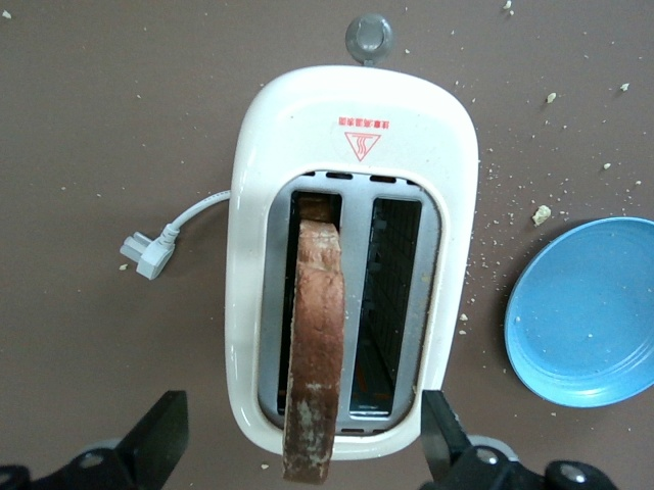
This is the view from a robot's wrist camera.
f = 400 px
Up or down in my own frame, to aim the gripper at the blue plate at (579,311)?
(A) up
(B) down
(B)
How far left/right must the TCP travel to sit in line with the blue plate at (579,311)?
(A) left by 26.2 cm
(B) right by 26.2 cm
(B)
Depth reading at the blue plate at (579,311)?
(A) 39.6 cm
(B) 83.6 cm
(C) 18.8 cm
(A)
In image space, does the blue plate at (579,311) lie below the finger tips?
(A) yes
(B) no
(B)
